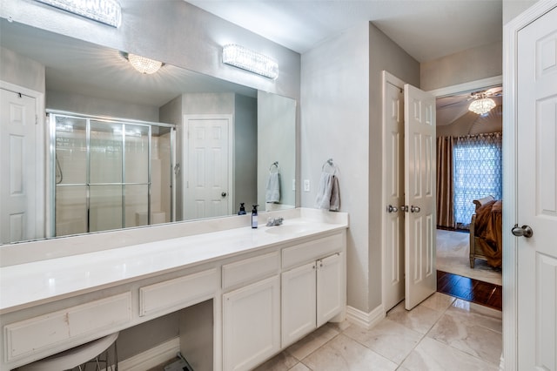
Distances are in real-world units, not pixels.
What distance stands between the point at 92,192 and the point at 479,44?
332 cm

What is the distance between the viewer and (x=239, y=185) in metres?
2.07

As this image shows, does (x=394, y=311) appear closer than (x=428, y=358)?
No

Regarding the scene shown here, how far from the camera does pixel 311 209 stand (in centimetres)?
242

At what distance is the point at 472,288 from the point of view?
270 centimetres

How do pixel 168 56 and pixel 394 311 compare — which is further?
pixel 394 311

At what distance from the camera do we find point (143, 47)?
1.54 meters

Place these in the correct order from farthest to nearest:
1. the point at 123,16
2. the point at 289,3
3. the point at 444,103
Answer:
the point at 444,103
the point at 289,3
the point at 123,16

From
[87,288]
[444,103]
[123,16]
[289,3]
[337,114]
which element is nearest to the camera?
[87,288]

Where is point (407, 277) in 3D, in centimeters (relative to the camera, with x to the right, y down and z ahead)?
(116, 82, 225)

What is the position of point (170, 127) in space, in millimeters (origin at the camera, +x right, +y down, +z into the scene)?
(-736, -393, 1705)

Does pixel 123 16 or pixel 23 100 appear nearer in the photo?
pixel 23 100

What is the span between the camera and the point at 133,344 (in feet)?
5.10

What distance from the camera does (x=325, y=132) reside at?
229 cm

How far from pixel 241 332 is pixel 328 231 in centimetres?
92

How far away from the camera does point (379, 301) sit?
2.14 m

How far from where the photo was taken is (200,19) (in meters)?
1.77

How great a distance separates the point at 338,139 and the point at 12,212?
6.94ft

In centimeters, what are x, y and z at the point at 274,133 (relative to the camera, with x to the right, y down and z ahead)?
(-4, -48, 235)

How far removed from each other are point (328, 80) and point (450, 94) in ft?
4.31

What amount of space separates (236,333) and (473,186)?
20.1ft

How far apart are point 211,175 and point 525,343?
7.10 feet

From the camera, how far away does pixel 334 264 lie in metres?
1.99
